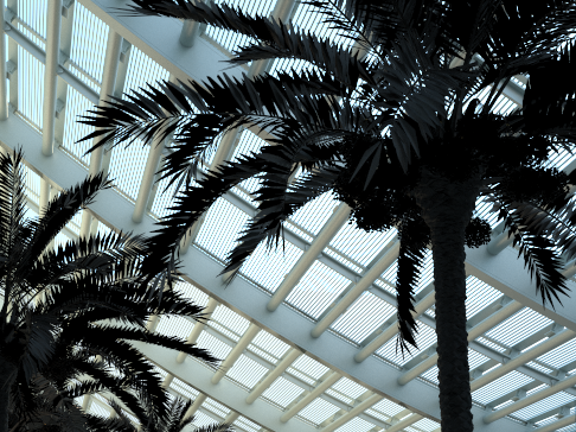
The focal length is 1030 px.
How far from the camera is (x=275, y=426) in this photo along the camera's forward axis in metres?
25.1

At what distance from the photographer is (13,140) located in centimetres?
1966

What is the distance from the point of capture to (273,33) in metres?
7.69

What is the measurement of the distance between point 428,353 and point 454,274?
444 inches

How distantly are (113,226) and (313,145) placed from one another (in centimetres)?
1158

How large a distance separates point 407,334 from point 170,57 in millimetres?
5902

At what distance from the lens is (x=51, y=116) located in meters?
18.4

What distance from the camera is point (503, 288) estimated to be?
14235 millimetres

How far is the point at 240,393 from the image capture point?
25163 mm

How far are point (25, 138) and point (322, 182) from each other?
39.1 ft

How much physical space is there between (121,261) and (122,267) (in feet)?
0.27

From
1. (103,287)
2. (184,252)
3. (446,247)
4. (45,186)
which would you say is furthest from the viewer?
(45,186)

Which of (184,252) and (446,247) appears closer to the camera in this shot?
(446,247)

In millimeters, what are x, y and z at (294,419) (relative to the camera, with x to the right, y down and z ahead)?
(112, 4918, 25244)

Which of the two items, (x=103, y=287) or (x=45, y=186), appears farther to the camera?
(x=45, y=186)

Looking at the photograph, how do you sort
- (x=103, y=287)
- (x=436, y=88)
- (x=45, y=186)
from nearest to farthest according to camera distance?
1. (x=436, y=88)
2. (x=103, y=287)
3. (x=45, y=186)

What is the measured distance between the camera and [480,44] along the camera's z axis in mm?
7508

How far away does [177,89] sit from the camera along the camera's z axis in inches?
301

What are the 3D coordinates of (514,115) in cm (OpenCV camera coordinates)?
(167, -73, 786)

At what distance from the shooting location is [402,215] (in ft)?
27.8

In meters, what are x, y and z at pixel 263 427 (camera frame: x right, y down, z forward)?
(-0.65, 5.11, 25.20)

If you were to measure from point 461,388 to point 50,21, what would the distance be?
10.4 metres
